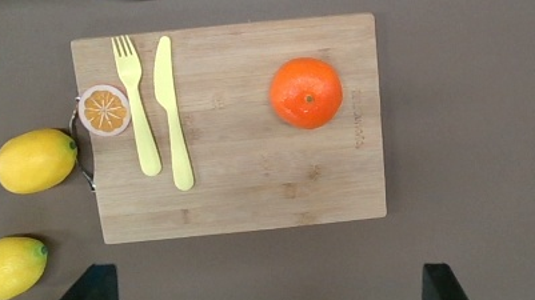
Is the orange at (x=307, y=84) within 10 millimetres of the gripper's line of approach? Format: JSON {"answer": false}
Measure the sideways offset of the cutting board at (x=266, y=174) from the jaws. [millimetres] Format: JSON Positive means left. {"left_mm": 34}
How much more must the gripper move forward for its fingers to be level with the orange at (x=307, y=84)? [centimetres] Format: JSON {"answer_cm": 35.9}
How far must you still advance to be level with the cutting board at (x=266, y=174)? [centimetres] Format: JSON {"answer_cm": 42.0}
